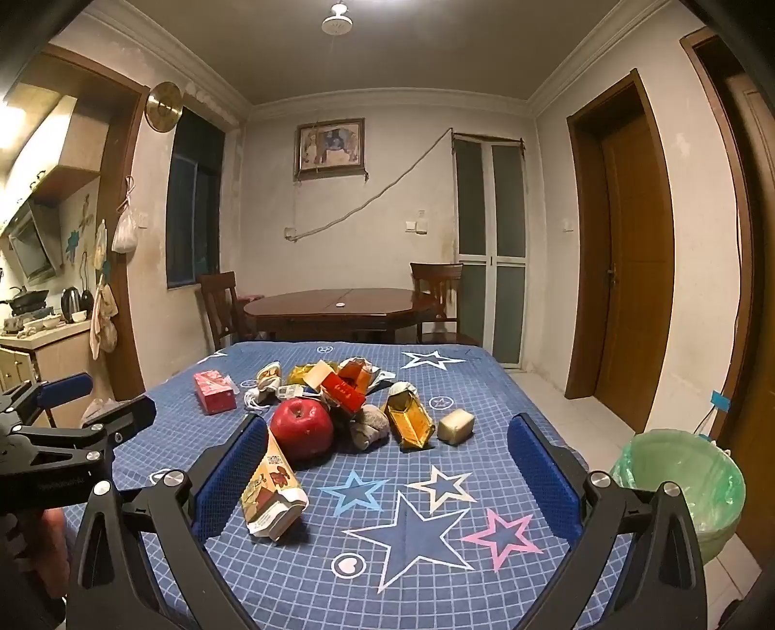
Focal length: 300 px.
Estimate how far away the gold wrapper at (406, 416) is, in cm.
37.9
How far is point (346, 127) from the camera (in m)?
2.018
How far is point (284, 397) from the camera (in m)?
0.383
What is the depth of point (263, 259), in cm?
231.0
